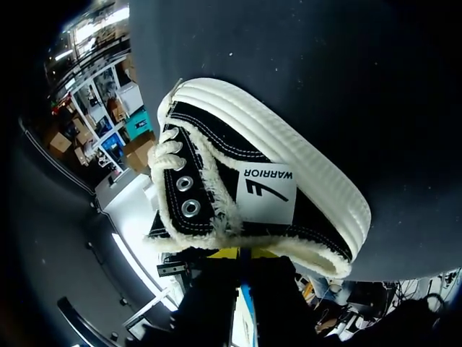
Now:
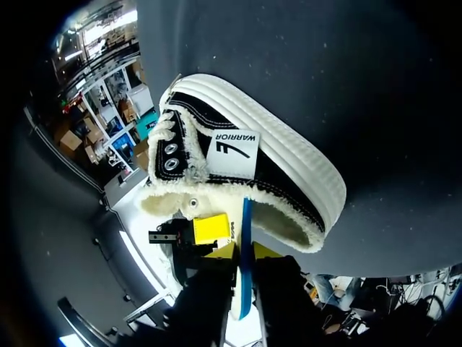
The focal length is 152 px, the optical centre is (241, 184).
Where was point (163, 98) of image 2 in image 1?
[162, 108]
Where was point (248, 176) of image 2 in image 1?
[286, 222]
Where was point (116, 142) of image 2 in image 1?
[106, 143]
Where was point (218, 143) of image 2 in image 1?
[248, 182]
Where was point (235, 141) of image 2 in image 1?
[269, 179]
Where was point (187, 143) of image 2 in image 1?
[206, 179]
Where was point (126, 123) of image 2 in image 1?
[115, 123]
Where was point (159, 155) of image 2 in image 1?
[170, 193]
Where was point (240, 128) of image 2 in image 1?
[270, 159]
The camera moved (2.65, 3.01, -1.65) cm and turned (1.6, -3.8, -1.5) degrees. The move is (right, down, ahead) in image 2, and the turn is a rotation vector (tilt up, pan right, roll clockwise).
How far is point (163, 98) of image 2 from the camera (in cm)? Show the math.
Same point in image 1: (162, 108)
Lens distortion: too large to triangulate
Depth by eye ≈ 15.2 cm
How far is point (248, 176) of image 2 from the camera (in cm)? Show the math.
Same point in image 1: (286, 222)
Lens distortion: small
Corrected for the turn = (286, 222) rotated by (-1.6, 3.8, 1.5) degrees = (296, 229)
Shift in y = 229 − 176 = 53 px
Pixels from centre = 229 − 184 = 45 px
Depth = (focal length × move down − pixels from centre × move ahead) ÷ shift = (152 × 3.01 − 45 × (-1.65)) ÷ 53 = (457.52 − (-74.25)) ÷ 53 = 531.77 ÷ 53 = 10.0 cm
